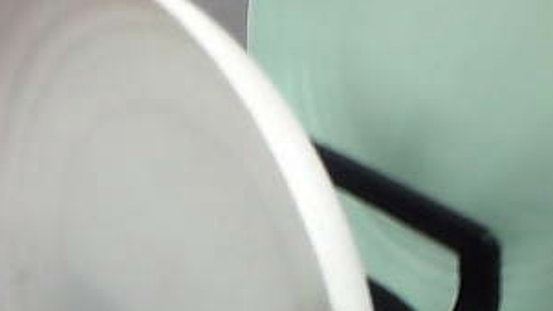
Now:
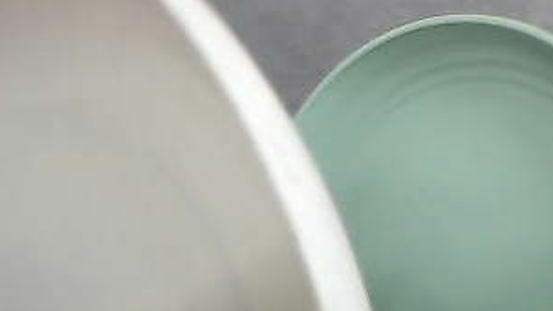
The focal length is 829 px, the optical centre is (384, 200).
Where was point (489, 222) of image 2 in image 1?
[481, 10]
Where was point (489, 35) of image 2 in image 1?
out of view
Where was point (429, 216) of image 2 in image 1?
[421, 36]
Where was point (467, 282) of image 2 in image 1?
[483, 83]
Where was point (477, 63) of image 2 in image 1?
out of view
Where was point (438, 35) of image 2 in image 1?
out of view
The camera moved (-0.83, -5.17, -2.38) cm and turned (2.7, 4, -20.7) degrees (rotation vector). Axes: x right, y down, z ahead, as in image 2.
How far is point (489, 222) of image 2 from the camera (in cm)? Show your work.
Same point in image 1: (481, 10)
Lens distortion: small
With the camera's turn undone = (481, 10) rotated by (-2.7, -4, 20.7) degrees = (476, 87)
Parallax in y = 87 − 222 = -135 px
Pixels from centre = 87 − 200 = -113 px
Depth = (focal length × move down − pixels from centre × move ahead) / parallax = (829 × (-5.17) − (-113) × (-2.38)) / (-135) = (-4285.93 − 268.94) / (-135) = -4554.87 / (-135) = 33.7 cm
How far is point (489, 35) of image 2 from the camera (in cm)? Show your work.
Same point in image 1: out of view, so can't triangulate
Depth by eye ≈ 32.1 cm
